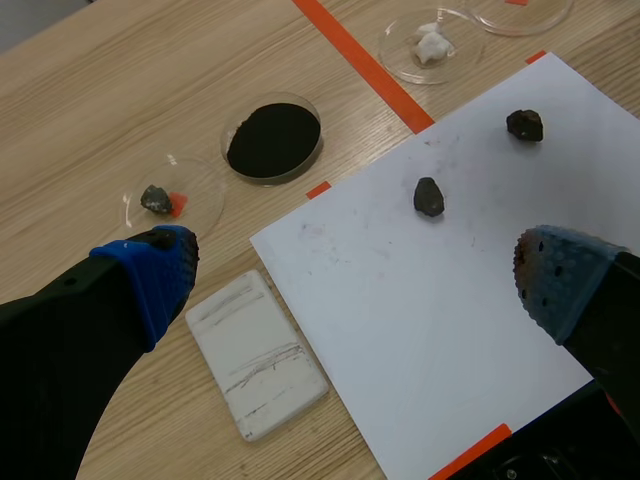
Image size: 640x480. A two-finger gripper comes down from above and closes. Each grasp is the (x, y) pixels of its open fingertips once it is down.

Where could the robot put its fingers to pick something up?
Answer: [[143, 223], [178, 187]]

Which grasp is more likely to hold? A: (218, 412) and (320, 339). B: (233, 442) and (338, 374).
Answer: A

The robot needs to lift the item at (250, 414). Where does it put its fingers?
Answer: [[204, 385], [306, 317]]

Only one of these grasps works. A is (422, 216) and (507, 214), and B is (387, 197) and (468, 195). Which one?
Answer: B

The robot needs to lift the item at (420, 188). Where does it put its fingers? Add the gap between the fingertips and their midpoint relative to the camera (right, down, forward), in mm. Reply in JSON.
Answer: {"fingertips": [[399, 202], [455, 198]], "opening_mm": 41, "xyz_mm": [78, -36, 298]}

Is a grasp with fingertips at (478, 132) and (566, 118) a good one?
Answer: Yes

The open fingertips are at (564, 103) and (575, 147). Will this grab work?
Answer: No

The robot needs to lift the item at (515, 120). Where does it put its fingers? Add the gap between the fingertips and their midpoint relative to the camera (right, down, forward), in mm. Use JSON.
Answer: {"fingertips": [[496, 154], [553, 105]], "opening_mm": 65, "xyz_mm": [158, -93, 306]}

